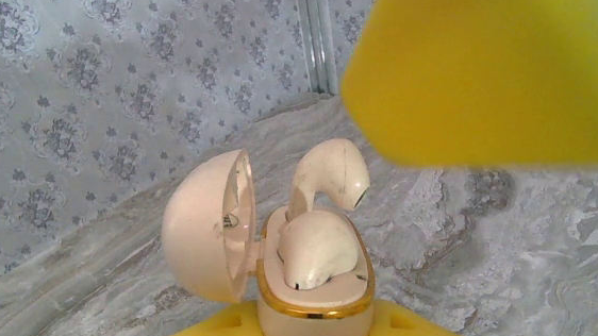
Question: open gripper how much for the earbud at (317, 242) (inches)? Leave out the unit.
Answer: 0.6

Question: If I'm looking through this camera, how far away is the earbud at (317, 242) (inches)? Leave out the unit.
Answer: 2.9

